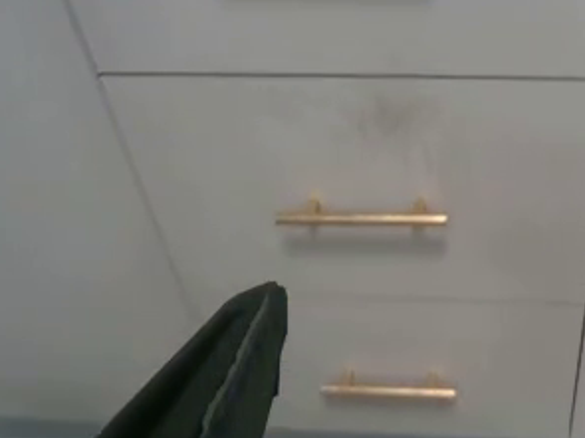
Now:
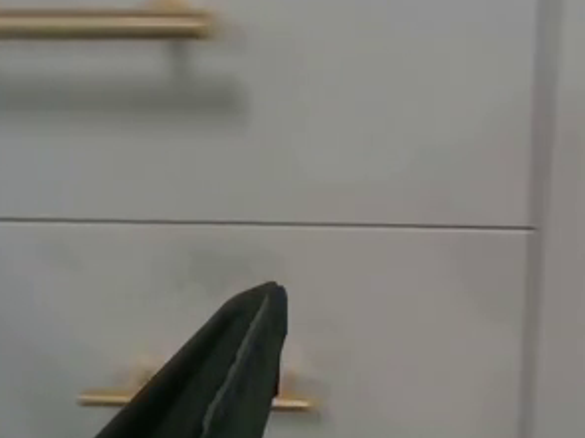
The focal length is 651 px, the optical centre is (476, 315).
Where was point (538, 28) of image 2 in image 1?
out of view
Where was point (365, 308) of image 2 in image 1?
[485, 144]
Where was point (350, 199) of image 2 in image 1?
[487, 57]
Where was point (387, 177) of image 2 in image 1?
[515, 40]
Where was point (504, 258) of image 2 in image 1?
[584, 102]
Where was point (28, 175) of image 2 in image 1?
[277, 41]
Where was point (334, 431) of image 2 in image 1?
[446, 257]
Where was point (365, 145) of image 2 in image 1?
[504, 16]
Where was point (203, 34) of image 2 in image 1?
out of view
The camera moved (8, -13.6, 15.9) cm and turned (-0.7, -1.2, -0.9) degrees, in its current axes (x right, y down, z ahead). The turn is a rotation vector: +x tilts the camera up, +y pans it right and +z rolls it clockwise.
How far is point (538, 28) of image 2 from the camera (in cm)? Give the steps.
In image 1: out of view, so can't triangulate
Depth ~ 24.3 cm
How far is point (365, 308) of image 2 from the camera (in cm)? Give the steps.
In image 1: (485, 144)
Lens distortion: small
Corrected for the turn = (485, 144) rotated by (0.7, 1.2, 0.9) degrees = (501, 136)
Disparity in y = 136 - 308 = -172 px
Pixels from centre = 136 - 315 = -179 px
Depth = (focal length * move down - pixels from centre * move ahead) / disparity = (651 * (-13.6) - (-179) * 15.9) / (-172) = (-8853.6 - (-2846.1)) / (-172) = -6007.5 / (-172) = 34.9 cm
